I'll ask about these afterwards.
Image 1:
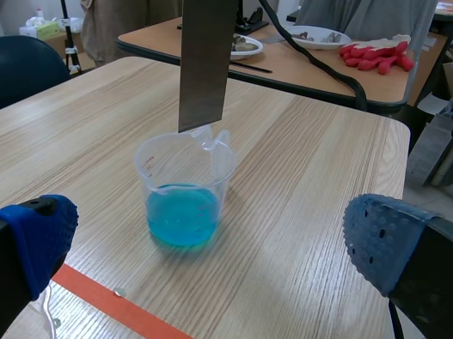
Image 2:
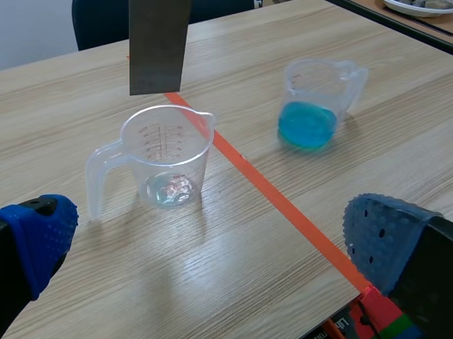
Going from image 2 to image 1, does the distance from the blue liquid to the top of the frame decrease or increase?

Increase

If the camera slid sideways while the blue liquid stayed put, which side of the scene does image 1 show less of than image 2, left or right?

Left

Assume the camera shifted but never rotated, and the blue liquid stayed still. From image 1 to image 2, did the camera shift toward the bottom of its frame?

Yes

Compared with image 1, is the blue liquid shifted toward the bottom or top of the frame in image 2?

Top

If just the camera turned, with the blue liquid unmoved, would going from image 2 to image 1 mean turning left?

No

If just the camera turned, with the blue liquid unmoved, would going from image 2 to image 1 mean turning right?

Yes

